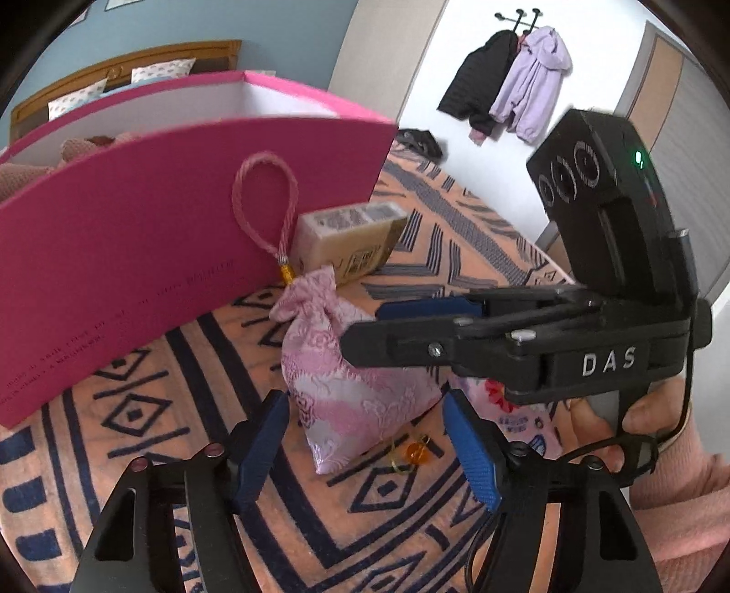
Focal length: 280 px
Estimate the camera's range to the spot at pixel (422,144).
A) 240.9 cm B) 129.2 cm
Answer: B) 129.2 cm
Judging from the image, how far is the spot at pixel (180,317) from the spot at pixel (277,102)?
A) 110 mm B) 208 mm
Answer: B) 208 mm
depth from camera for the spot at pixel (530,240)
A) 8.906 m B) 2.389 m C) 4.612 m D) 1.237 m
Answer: D) 1.237 m
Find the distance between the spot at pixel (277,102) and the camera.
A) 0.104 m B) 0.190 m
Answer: B) 0.190 m
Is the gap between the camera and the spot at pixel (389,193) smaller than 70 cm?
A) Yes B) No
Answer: A) Yes
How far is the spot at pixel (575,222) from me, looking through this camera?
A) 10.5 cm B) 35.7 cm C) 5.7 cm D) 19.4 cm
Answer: A) 10.5 cm
